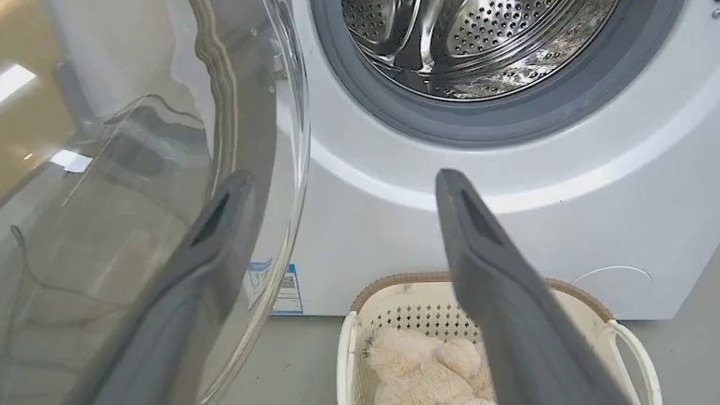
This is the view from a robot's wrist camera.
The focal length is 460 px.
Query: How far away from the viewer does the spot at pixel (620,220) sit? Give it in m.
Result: 0.538 m
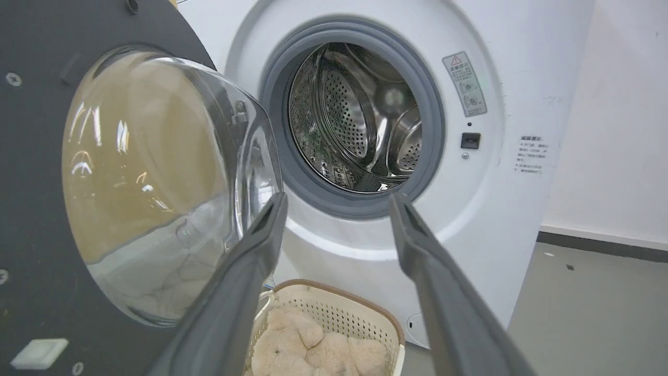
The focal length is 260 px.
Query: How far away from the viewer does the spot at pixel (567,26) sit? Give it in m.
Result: 0.241 m
